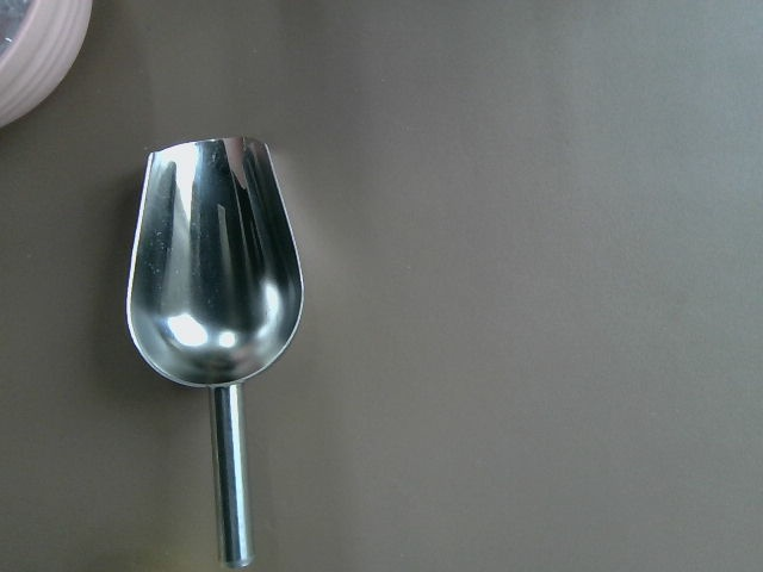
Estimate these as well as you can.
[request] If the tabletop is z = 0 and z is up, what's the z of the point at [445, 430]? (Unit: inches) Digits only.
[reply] 0.0
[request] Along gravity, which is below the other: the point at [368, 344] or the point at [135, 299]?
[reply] point at [368, 344]
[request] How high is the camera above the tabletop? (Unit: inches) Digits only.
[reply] 13.0
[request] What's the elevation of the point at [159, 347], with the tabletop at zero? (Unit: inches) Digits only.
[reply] 1.5
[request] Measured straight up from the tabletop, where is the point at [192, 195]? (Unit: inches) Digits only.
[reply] 0.6
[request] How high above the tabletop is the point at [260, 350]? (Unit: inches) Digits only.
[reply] 1.2
